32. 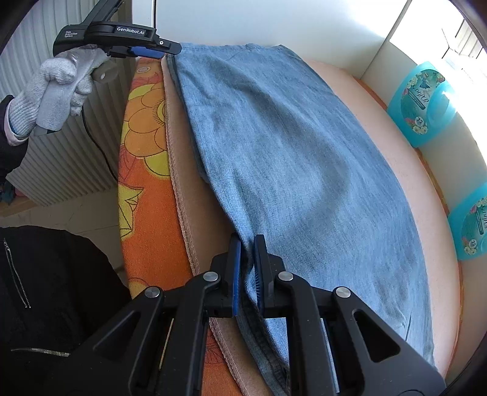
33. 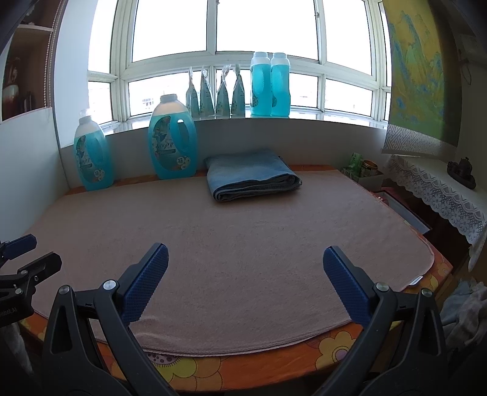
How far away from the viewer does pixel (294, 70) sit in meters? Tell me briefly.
It's about 1.190 metres away.
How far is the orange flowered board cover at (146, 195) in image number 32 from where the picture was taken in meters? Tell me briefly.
Approximately 0.135 metres.
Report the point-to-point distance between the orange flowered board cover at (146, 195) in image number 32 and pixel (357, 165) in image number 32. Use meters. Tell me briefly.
Roughly 0.209 metres in a straight line.
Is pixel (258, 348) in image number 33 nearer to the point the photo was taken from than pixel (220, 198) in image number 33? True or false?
True
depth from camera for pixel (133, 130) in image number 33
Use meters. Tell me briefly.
Estimated at 0.568 metres.
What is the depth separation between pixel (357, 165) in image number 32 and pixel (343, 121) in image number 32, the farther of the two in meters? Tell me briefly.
Estimated 0.039 metres.
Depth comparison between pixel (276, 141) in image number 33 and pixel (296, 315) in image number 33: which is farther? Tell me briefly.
Pixel (276, 141) in image number 33 is the farther one.
